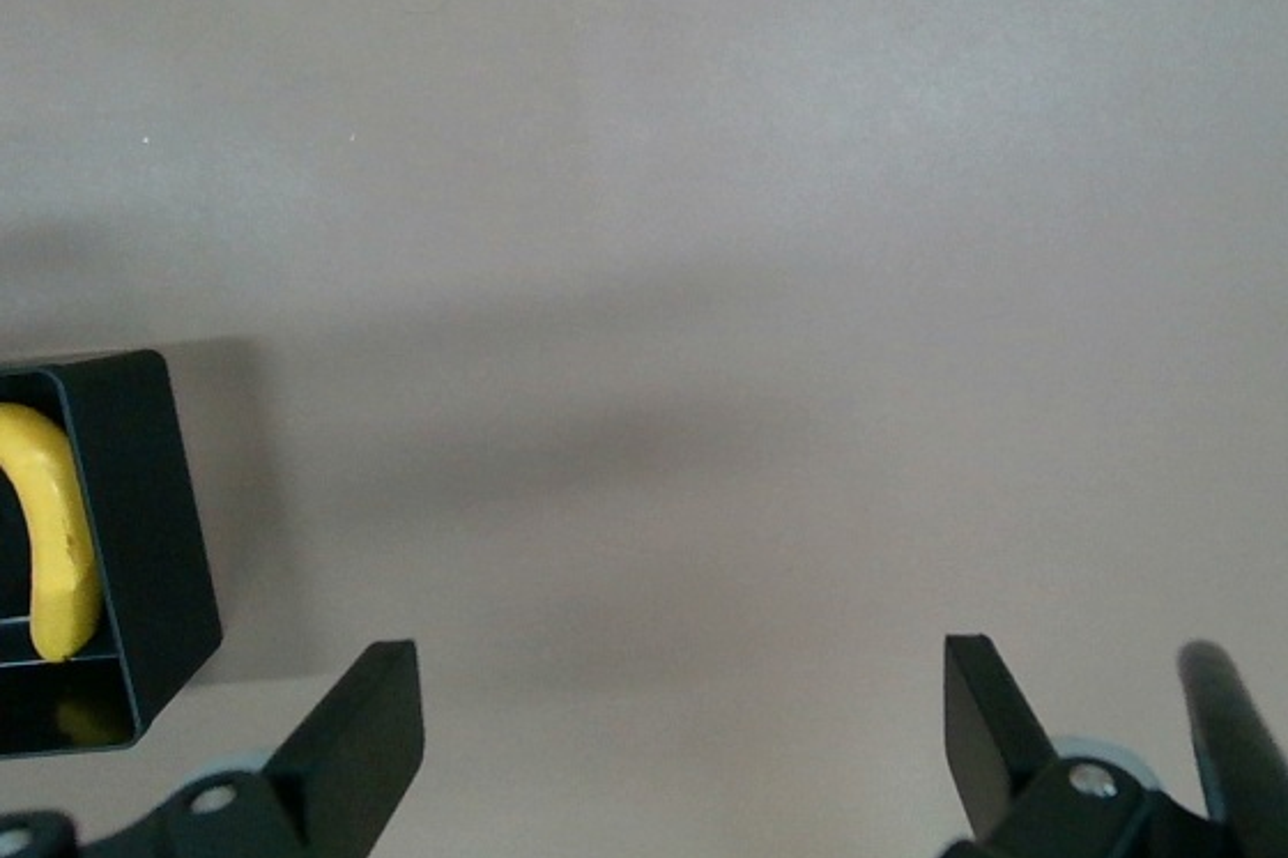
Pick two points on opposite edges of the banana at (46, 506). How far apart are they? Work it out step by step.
Physical size ≈ 16.4 cm
Opposite edges: (29, 407), (73, 654)
Size in the image = √((73 − 29)² + (654 − 407)²) = 251 px
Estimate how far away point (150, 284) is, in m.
0.590
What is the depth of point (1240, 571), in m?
0.602
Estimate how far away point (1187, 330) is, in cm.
57.6
